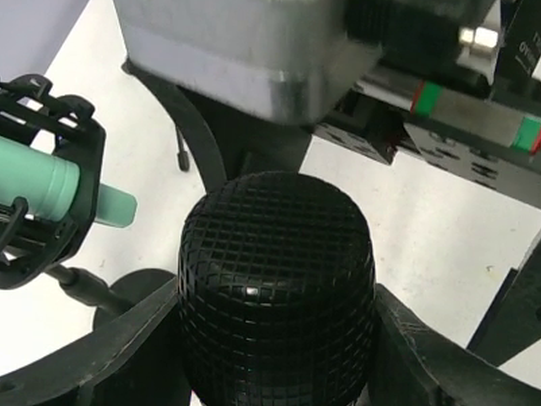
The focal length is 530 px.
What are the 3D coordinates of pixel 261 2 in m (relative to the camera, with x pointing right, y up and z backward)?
(-0.001, 0.027, -0.074)

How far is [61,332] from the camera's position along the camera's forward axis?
560 mm

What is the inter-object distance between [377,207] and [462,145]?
433mm

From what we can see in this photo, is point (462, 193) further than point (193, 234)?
Yes

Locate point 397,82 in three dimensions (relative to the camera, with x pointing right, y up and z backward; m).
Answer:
(0.030, 0.029, -0.127)

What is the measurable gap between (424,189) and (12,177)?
0.405m

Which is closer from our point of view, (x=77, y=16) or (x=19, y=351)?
(x=19, y=351)

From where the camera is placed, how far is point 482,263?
0.502 m

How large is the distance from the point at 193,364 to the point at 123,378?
0.109 ft

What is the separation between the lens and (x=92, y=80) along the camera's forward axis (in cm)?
70.0

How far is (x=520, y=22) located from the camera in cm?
14.6

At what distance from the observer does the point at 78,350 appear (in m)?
0.093

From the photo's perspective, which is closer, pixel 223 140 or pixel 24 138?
pixel 223 140

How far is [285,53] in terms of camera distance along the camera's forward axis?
7.9 centimetres

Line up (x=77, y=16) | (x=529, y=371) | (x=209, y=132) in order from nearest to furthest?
(x=209, y=132) < (x=529, y=371) < (x=77, y=16)

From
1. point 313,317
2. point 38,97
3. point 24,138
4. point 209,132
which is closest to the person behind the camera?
point 313,317

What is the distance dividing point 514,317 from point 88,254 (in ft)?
1.711

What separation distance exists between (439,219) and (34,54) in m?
0.555

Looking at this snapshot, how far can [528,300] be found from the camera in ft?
0.462

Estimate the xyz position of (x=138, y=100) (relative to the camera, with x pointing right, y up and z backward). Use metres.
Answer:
(-0.162, 0.126, -0.672)

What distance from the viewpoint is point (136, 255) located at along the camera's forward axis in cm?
58.1

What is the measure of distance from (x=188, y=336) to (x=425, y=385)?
0.181ft

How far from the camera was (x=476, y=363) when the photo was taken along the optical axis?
0.085 meters
